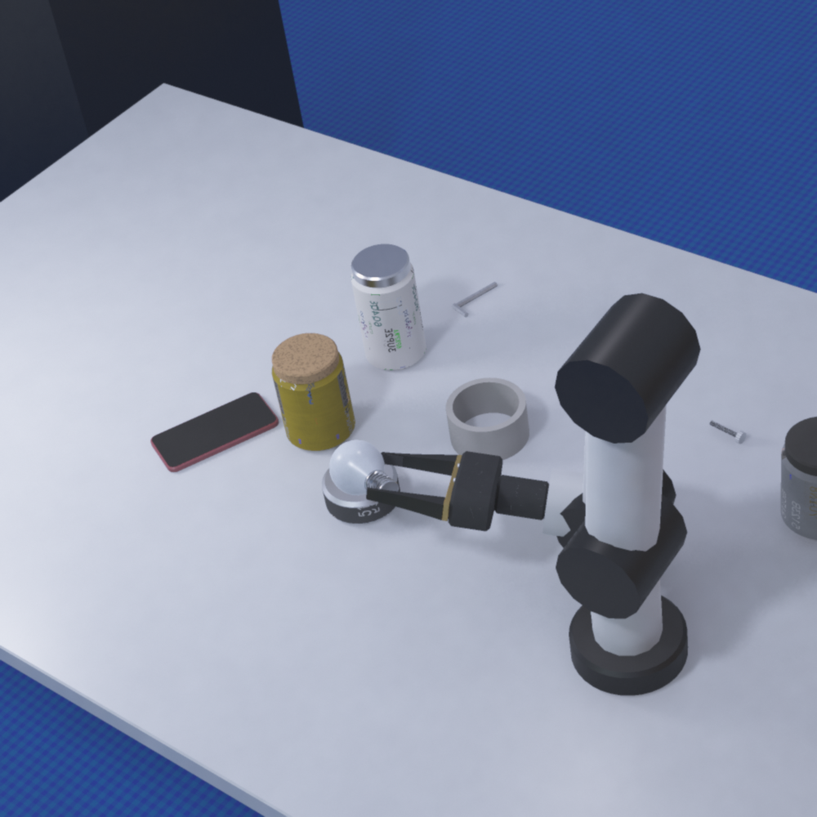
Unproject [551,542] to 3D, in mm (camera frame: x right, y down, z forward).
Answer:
(153, 144, 1918)

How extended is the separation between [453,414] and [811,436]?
408mm

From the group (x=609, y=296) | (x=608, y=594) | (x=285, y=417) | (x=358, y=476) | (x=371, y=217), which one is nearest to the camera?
(x=608, y=594)

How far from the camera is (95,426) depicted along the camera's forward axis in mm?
2160

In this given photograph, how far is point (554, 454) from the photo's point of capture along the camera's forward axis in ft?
6.623

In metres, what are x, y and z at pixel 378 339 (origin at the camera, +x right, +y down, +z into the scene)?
(-0.036, -0.082, 2.127)

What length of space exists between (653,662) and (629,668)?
0.95 inches

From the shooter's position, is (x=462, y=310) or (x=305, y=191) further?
(x=305, y=191)

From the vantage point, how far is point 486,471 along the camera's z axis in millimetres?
1831

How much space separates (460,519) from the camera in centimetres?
179.1

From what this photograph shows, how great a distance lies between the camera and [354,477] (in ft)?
6.013

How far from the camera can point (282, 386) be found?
6.608 feet

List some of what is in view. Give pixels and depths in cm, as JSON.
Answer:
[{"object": "bulb", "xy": [359, 468], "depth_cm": 183.2}, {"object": "jar", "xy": [388, 306], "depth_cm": 209.1}]

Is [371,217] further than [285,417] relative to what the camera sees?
Yes

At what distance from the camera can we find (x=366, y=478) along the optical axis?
6.002ft

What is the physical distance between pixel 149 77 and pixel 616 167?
4.104ft

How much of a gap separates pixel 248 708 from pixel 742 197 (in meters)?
2.195

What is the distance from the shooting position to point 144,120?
8.748 ft
